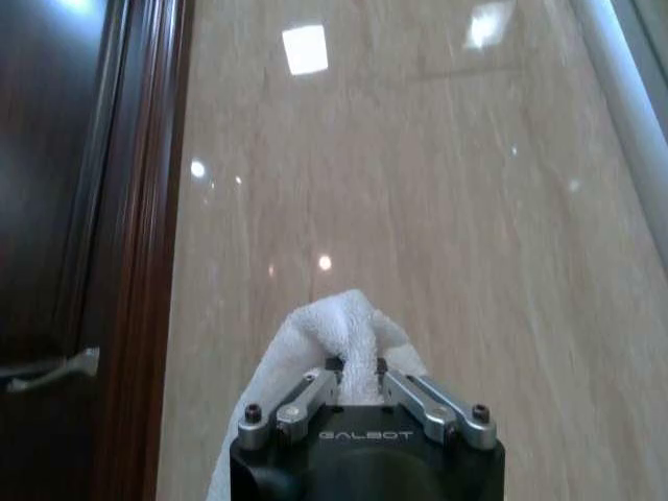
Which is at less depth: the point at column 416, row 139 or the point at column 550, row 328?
the point at column 550, row 328
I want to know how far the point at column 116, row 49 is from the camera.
62.6 cm
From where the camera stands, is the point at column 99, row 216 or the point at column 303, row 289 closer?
the point at column 303, row 289
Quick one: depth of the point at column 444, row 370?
33.3 cm
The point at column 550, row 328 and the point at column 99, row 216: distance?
62.3 cm
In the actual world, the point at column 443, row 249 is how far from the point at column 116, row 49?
64.9 cm
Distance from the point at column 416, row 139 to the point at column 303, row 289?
19.3 cm
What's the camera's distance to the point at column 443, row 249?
36.9 cm
